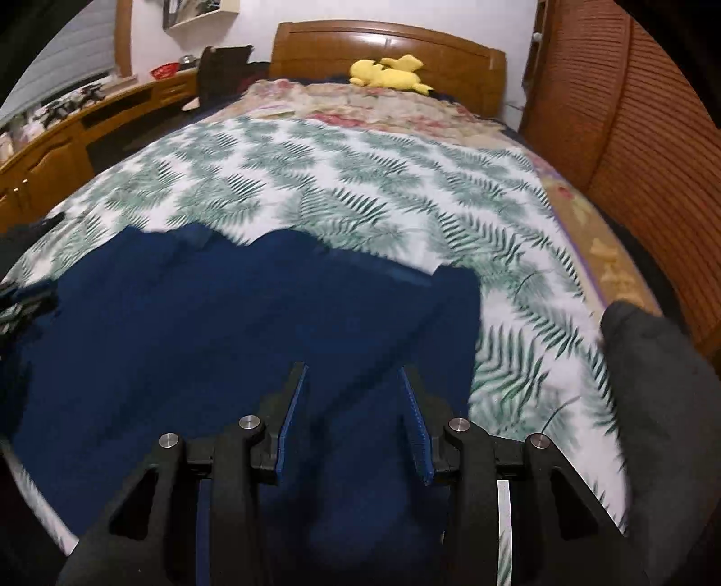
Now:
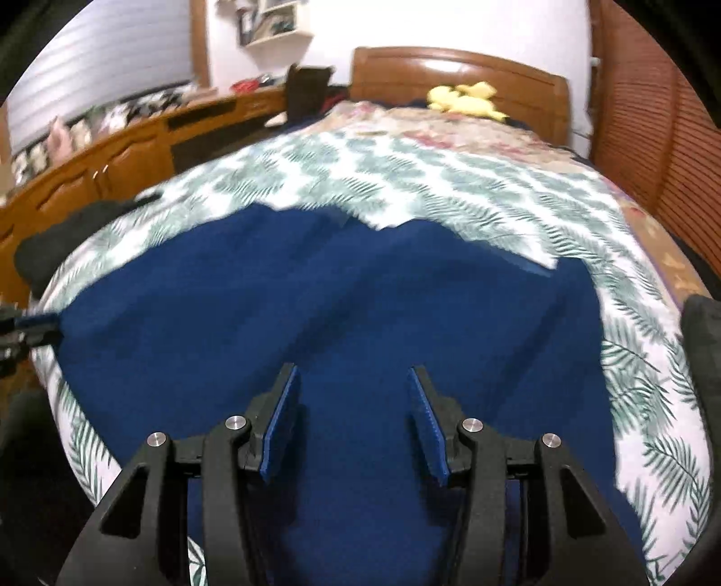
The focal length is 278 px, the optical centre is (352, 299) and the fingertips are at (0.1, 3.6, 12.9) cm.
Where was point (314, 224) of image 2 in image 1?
[173, 249]
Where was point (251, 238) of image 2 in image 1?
[114, 271]
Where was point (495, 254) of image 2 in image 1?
[356, 263]
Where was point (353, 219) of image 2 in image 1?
[217, 235]
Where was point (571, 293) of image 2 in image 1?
[449, 303]
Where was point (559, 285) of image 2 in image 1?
[438, 294]
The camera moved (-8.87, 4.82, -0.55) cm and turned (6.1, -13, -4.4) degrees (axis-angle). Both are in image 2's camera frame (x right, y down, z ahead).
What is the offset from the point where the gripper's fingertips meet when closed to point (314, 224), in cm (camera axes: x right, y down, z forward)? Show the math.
Same point in image 1: (173, 249)
Lens distortion: too large to triangulate
Depth by eye ≈ 31.1 cm
Right of the camera ≈ -4.4 cm
Down from the camera ≈ -8.7 cm
Offset = (right, down, depth) - fingertips = (-4.4, -8.7, 31.1) - (0.1, 3.6, 12.9) = (-4.5, -12.3, 18.2) cm
Is that point where the fingertips would close? no
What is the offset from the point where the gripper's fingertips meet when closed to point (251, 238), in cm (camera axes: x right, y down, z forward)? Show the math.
Same point in image 1: (114, 271)
Lens distortion: too large to triangulate
Depth by eye ≈ 28.8 cm
Right of the camera ≈ -11.2 cm
Down from the camera ≈ -6.8 cm
Offset = (right, down, depth) - fingertips = (-11.2, -6.8, 28.8) - (0.1, 3.6, 12.9) = (-11.3, -10.4, 15.9) cm
Is that point where the fingertips would close? no
